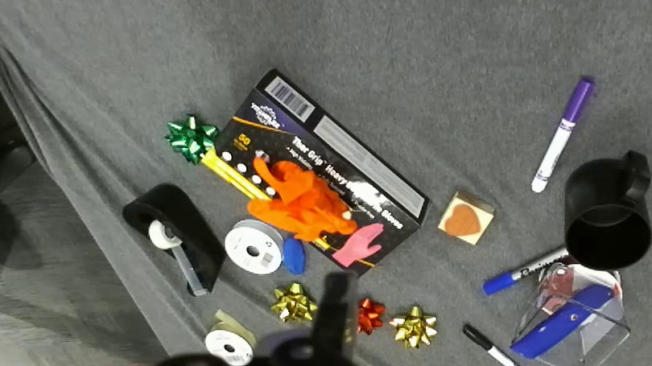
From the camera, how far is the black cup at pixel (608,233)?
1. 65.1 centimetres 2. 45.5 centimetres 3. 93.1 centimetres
1. 65.1 centimetres

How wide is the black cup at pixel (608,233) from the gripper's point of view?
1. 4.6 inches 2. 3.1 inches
2. 3.1 inches

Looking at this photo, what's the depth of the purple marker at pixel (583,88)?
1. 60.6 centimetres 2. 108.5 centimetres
1. 60.6 centimetres

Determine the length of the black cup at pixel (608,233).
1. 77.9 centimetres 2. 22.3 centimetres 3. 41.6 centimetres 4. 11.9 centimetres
4. 11.9 centimetres

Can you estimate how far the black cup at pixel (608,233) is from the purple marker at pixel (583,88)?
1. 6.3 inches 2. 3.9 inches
1. 6.3 inches

